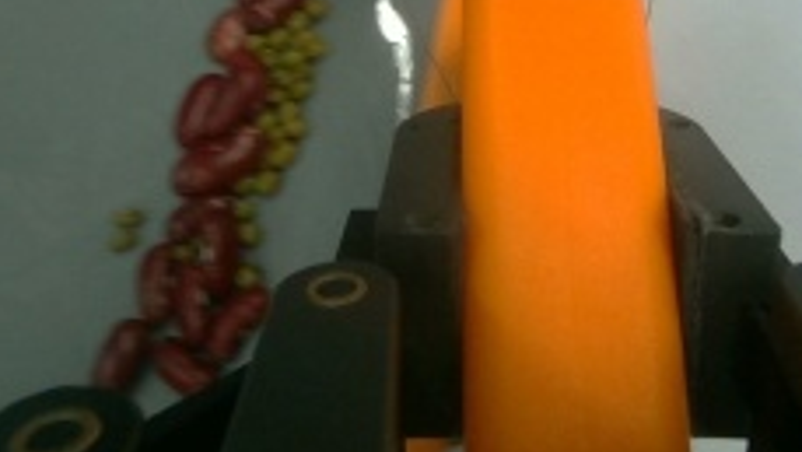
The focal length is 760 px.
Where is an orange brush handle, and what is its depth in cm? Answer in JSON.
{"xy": [576, 401], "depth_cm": 7.3}
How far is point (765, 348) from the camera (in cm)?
7.3
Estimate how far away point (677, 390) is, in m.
0.075
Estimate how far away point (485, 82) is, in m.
0.089
